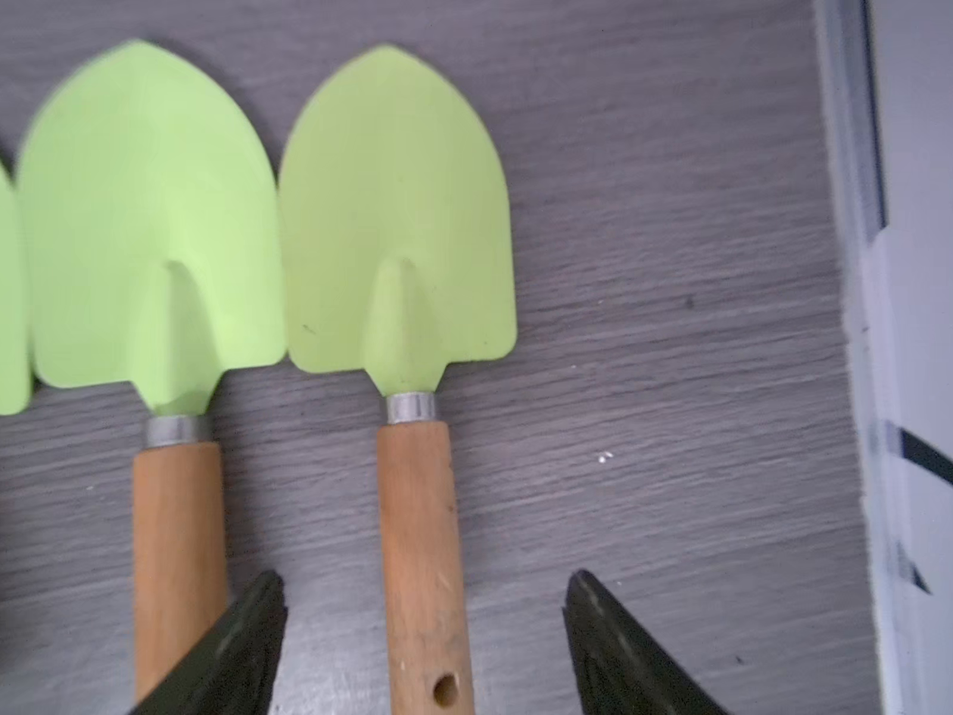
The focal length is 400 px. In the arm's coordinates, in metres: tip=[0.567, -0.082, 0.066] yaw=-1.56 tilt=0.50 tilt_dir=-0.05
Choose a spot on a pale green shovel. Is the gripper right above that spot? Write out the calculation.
Pale green shovel: at (398, 218)
Where the gripper would land: (432, 553)
Offset right in the picture ≈ -0.012 m
Offset up in the picture ≈ 0.096 m
Picture right, in the arm's axes = (cos(yaw), sin(yaw)) = (cos(-1.56), sin(-1.56)) = (0.011, -1.000)
Picture up, in the arm's axes = (-sin(yaw), cos(yaw)) = (1.000, 0.011)
Move = offset right × picture right + offset up × picture up = -0.012 × (0.011, -1.000) + 0.096 × (1.000, 0.011) = (0.096, 0.013) m
New position = tip + move = (0.567, -0.082) + (0.096, 0.013) = (0.663, -0.069) m
Length of the move = √(0.096² + 0.013²) = 0.097 m
Lined up (within 0.02 m)? 0.097 ≥ 0.02, so no
